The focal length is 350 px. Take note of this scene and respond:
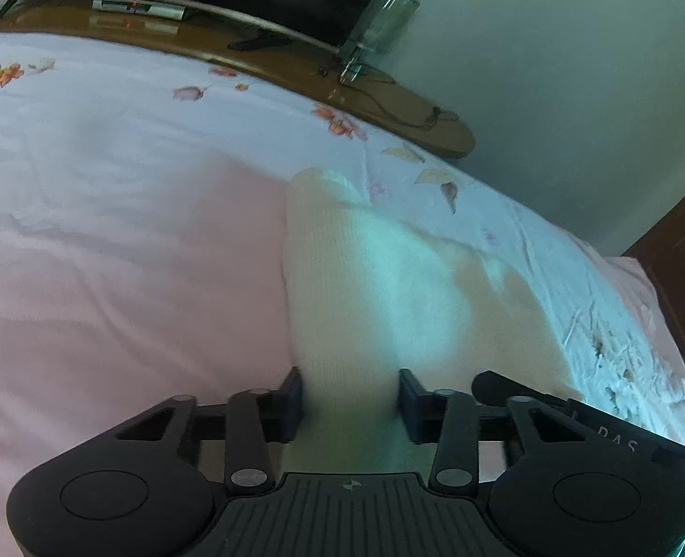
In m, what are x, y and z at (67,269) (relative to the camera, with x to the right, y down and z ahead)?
(-0.139, -0.006, 0.136)

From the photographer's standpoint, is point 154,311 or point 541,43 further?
point 541,43

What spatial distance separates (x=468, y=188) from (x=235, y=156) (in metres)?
0.317

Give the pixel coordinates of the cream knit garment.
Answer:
(376,288)

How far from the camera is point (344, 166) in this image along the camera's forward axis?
0.319 m

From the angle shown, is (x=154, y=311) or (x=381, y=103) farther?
(x=381, y=103)

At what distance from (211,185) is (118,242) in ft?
0.267

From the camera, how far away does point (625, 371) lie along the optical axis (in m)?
0.387

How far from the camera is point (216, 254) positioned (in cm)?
19.0

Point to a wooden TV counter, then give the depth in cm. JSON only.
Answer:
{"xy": [399, 109], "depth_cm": 80.4}

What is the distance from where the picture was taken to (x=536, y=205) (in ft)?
4.337

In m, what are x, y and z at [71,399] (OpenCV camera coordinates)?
(-0.110, 0.047, 0.103)

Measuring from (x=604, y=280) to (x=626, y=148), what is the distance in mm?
1014

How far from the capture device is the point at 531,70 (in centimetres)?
90.4

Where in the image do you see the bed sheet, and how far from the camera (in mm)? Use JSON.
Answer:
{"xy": [118, 260], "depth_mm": 155}

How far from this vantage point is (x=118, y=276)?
151 millimetres

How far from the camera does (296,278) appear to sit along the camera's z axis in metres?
0.182

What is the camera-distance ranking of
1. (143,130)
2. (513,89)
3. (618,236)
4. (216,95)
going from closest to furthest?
(143,130)
(216,95)
(513,89)
(618,236)

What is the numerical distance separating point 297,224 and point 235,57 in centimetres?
60.4

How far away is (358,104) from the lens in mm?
694
